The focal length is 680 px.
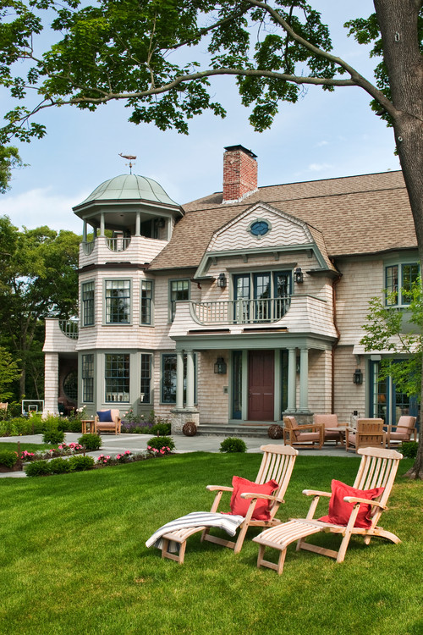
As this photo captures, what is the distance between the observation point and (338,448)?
1811 centimetres

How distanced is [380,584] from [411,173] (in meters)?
6.71

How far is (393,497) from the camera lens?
918 cm

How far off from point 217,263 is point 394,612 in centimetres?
1942

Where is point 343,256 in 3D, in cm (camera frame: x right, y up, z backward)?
(431, 198, -2236)

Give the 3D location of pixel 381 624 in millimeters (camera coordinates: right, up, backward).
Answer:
(1318, -2371, -5281)

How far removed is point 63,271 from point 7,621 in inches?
1420

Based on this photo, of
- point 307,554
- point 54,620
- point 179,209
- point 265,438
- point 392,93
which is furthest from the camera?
point 179,209

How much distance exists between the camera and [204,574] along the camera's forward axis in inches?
258

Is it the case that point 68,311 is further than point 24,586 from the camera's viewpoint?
Yes

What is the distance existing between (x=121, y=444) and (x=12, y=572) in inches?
485

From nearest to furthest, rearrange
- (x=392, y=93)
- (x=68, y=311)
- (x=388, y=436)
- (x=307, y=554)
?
(x=307, y=554) < (x=392, y=93) < (x=388, y=436) < (x=68, y=311)

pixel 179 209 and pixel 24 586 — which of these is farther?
pixel 179 209

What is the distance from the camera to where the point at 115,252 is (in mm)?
26609

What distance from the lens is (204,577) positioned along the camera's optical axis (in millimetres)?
6496

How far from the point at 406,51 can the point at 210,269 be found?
14.2 meters

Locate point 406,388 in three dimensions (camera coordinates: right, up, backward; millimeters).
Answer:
(3921, -1420, -13734)

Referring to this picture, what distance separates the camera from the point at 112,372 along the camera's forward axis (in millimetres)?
26250

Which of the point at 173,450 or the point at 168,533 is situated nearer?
the point at 168,533

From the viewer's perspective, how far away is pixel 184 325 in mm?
23266

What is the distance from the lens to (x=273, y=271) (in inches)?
924

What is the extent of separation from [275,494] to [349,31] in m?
9.79

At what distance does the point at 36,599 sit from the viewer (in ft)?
20.4
